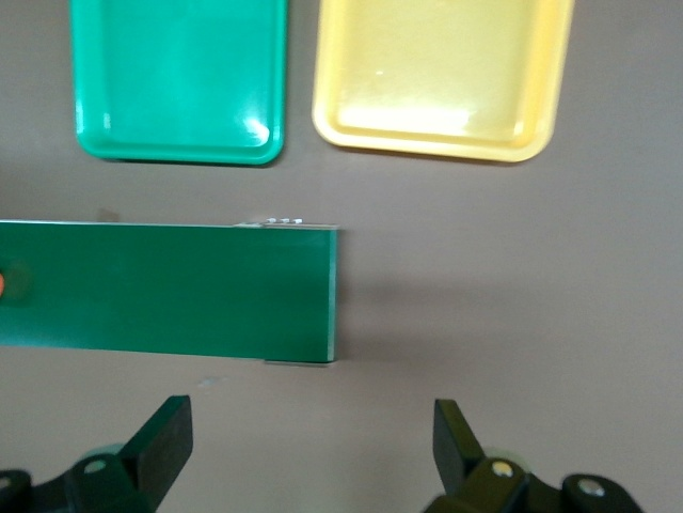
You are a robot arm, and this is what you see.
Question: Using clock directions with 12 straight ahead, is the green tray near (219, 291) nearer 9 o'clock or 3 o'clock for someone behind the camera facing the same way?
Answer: 9 o'clock

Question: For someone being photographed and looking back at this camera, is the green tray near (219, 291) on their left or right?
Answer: right

